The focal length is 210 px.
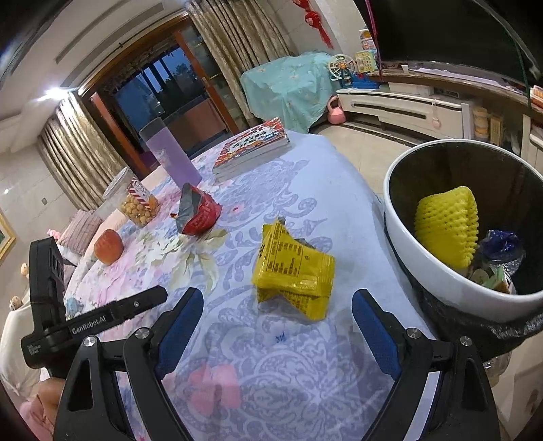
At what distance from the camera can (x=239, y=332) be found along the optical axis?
6.23 inches

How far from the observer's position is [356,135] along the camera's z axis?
140.5cm

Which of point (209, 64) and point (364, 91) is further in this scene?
point (209, 64)

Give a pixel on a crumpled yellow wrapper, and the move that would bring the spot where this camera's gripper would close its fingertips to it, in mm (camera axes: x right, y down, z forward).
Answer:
(294, 273), offset (10, -11, 1)

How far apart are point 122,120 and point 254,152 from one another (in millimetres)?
3732

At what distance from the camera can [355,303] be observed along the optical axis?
10.5cm

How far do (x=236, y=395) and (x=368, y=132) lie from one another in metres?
1.69

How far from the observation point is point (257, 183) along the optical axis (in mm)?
325

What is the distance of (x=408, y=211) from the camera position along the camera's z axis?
0.624 feet

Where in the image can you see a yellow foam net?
(446,227)

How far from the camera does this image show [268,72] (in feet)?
5.59

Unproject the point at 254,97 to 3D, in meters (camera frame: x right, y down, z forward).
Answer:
(-0.234, -1.472, 1.932)

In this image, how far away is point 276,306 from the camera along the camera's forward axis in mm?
162

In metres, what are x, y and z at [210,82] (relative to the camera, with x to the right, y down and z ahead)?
(-0.822, -1.888, 2.044)

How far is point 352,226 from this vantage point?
0.17m

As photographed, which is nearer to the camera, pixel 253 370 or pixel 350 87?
pixel 253 370

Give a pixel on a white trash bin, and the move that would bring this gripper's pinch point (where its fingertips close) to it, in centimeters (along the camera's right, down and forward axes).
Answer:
[424,258], offset (8.4, -2.2, -3.2)

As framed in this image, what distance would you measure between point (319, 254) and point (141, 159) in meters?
3.11

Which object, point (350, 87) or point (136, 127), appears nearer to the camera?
point (350, 87)

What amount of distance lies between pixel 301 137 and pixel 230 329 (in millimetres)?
375
